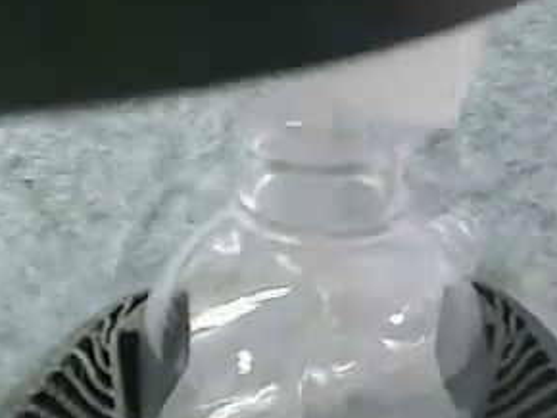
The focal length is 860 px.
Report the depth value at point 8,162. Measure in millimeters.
268 millimeters.
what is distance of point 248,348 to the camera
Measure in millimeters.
141 millimeters.
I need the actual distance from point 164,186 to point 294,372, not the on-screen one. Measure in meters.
0.131 meters.
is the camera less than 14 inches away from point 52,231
Yes.
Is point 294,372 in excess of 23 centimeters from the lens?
No.
